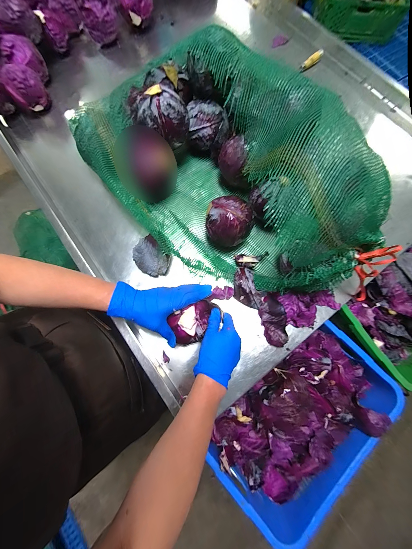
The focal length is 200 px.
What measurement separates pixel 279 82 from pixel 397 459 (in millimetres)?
1832

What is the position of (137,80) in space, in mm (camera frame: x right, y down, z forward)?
(-177, -501, 507)

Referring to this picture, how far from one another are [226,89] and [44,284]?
53.4 cm

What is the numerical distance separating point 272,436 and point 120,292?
662 mm

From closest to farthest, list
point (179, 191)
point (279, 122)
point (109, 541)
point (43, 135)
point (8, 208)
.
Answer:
1. point (109, 541)
2. point (279, 122)
3. point (179, 191)
4. point (43, 135)
5. point (8, 208)

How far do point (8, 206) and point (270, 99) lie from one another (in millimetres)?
1965

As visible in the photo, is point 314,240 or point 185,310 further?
point 314,240

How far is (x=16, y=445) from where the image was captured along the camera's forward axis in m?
0.171

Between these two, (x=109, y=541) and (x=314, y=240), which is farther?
(x=314, y=240)

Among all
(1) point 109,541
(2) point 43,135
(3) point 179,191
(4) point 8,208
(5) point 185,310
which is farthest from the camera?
(4) point 8,208

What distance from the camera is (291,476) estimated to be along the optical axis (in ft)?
2.031

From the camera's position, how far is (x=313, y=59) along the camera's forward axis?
683 millimetres

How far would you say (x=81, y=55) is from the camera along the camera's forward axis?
0.684 m

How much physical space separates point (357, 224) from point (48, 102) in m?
0.912

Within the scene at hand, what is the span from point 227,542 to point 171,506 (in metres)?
1.469

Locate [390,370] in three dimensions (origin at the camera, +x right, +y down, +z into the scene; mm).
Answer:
(598, 311, 636)

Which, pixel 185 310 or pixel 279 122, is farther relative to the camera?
pixel 279 122

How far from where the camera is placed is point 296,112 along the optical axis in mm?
405

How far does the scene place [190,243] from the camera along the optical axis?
532 mm

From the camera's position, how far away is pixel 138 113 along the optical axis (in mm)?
445

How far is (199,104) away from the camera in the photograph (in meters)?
0.496

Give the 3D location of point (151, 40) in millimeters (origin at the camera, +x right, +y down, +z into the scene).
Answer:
(-206, -889, 747)

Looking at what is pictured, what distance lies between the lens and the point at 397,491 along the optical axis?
1.020 metres
